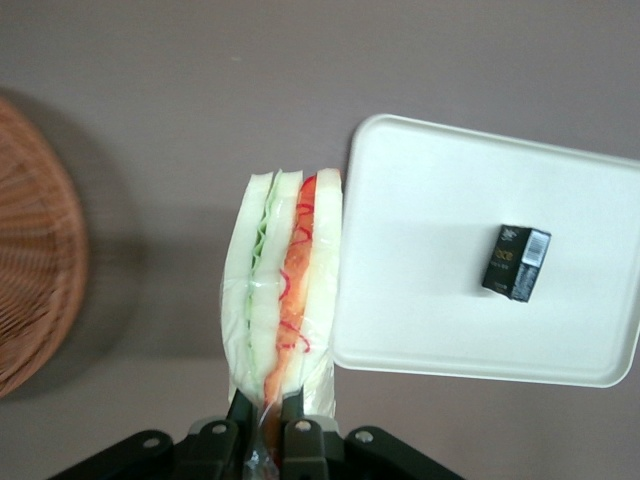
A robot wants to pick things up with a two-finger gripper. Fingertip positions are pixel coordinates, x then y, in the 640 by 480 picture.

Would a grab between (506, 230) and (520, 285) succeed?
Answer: No

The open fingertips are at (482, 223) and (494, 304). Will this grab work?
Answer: No

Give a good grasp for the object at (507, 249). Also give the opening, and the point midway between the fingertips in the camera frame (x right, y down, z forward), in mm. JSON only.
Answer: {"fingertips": [[502, 301], [524, 220]], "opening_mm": 87, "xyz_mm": [199, 17, 404]}

